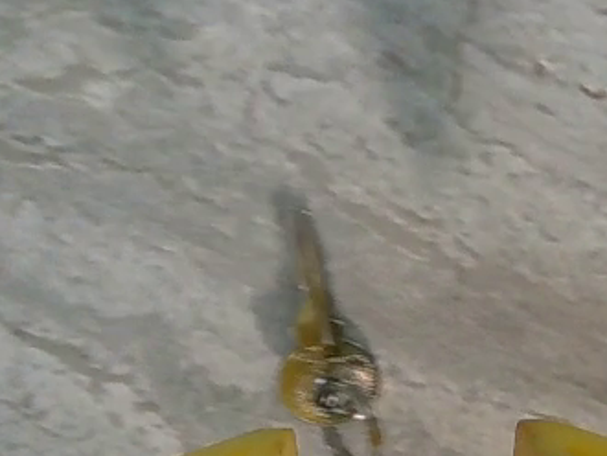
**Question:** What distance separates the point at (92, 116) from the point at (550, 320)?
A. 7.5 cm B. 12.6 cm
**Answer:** A. 7.5 cm

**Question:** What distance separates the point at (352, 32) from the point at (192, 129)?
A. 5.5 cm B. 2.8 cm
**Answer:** B. 2.8 cm

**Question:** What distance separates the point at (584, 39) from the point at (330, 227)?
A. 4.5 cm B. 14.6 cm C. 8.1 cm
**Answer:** A. 4.5 cm

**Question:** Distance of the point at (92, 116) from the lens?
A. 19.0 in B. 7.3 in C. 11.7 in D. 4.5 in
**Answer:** D. 4.5 in

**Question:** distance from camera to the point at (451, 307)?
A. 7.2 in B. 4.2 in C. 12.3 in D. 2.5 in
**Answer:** B. 4.2 in

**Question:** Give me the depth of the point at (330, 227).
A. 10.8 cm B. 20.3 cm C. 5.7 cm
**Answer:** A. 10.8 cm

